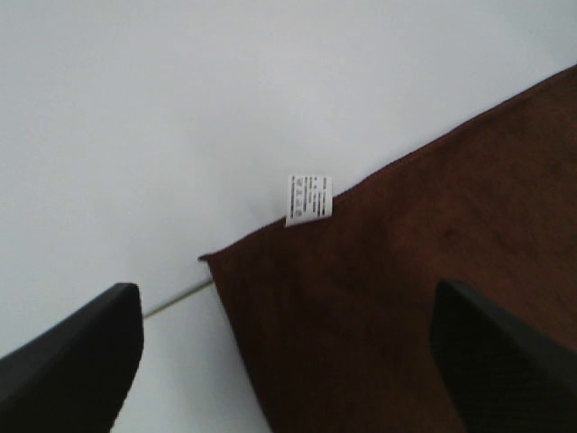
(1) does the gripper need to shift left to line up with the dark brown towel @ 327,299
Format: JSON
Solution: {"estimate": false}
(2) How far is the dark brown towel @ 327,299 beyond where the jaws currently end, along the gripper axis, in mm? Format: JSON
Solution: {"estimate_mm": 105}
